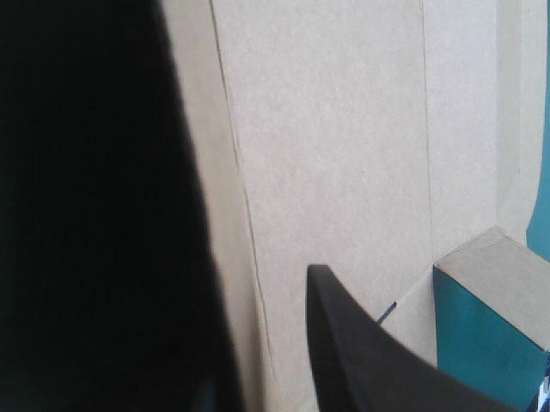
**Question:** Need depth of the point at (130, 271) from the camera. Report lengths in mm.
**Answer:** 119

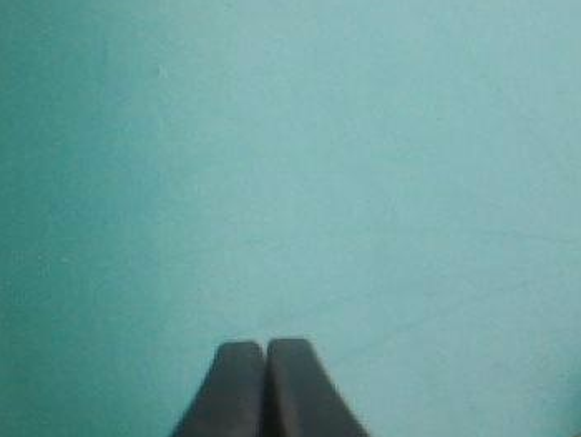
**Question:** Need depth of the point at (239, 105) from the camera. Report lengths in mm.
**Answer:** 309

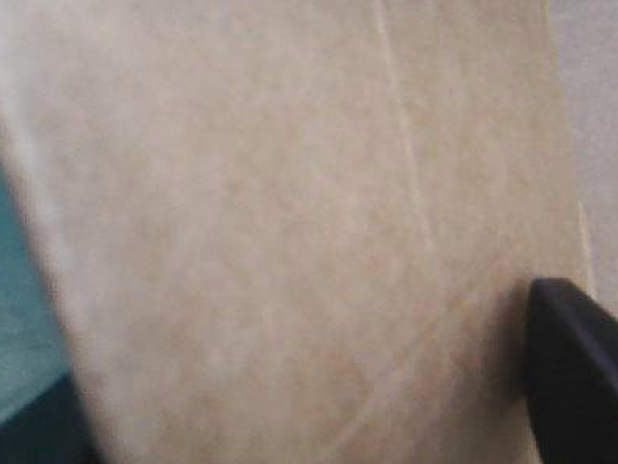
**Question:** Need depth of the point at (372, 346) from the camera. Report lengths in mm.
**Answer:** 95

